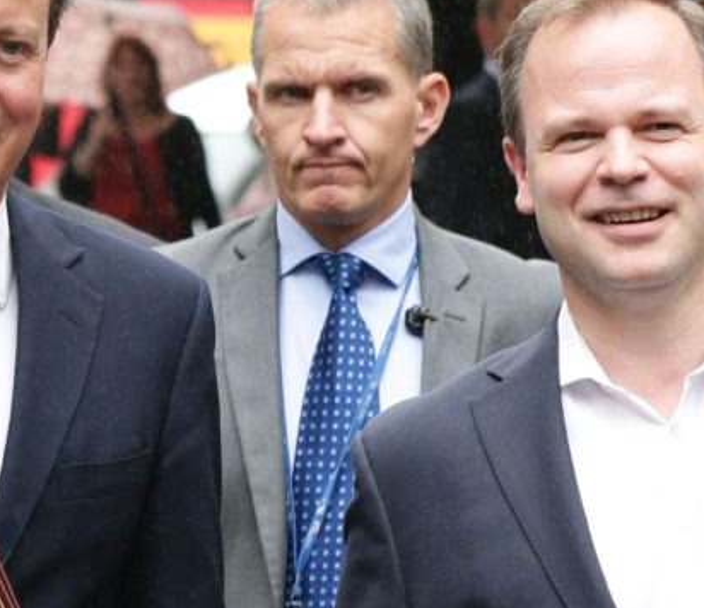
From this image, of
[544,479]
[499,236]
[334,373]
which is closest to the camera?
[544,479]

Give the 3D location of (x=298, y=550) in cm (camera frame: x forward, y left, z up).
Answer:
(489, 8, -38)

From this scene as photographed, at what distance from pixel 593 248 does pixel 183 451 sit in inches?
24.5

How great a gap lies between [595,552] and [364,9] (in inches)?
77.5

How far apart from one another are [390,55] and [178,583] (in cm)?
160

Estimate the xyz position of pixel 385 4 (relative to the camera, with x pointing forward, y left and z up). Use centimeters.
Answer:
(523, -5, 49)

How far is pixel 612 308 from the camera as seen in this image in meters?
3.53

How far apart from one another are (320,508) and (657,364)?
1.46 meters

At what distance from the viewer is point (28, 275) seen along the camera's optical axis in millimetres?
3796

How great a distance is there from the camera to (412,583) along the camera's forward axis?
349cm

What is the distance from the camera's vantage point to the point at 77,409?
3.72 m

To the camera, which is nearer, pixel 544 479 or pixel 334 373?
pixel 544 479

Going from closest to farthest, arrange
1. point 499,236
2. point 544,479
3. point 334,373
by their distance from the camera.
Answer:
point 544,479 < point 334,373 < point 499,236

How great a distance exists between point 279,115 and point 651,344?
1742mm

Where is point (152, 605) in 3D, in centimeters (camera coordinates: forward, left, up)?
(379, 24, -36)

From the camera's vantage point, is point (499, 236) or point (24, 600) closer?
point (24, 600)

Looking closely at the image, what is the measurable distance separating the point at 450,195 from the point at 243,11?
17.7 metres

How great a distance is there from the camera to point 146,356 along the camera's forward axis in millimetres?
3838

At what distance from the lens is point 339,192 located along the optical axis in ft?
16.6

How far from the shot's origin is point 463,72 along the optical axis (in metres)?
14.3

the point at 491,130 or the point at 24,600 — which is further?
the point at 491,130

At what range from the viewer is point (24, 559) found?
3.64 meters

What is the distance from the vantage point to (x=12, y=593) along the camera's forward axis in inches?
138
